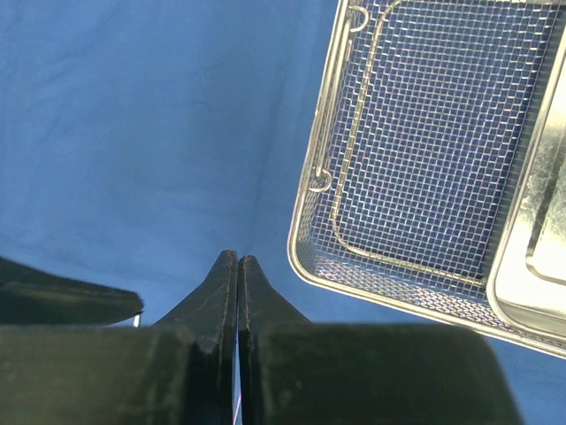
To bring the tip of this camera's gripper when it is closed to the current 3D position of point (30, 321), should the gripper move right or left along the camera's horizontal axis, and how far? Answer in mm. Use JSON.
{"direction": "left", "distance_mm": 87}

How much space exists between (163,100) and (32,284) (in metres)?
0.264

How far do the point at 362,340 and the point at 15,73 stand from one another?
0.504 m

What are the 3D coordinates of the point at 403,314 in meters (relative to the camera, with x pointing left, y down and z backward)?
(-0.100, 0.085, -0.329)

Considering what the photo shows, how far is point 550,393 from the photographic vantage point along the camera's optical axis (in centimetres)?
30.9

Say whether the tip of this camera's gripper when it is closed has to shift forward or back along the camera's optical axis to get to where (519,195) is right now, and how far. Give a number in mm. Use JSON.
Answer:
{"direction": "forward", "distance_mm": 113}

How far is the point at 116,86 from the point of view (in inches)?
14.66

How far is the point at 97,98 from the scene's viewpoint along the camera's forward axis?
37.8 cm

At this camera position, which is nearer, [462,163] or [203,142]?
[462,163]

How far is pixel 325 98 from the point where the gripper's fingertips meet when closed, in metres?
0.157

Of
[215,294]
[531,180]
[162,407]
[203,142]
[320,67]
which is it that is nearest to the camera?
[162,407]

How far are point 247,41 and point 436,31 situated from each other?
0.155 metres

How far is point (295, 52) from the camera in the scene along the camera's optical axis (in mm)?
334

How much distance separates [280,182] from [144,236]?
15.0 cm

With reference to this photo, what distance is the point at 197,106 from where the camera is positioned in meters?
0.356

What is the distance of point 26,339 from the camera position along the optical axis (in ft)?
0.103

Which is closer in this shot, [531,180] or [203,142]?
[531,180]

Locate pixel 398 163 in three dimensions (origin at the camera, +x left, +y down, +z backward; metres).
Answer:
(-0.092, -0.040, -0.320)

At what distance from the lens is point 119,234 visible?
38.2 centimetres

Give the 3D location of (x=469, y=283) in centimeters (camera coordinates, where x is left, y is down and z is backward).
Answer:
(-14.5, 5.6, -31.5)

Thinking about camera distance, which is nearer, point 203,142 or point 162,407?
point 162,407

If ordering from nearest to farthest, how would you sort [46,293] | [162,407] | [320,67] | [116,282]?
[162,407]
[46,293]
[320,67]
[116,282]

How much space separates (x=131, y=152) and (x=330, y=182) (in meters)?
0.214

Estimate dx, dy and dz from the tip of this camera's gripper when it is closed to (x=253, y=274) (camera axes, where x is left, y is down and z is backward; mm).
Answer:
(-9, -1, 31)

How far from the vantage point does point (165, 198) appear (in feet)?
1.209

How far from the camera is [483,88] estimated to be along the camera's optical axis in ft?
1.001

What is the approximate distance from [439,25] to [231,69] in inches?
6.78
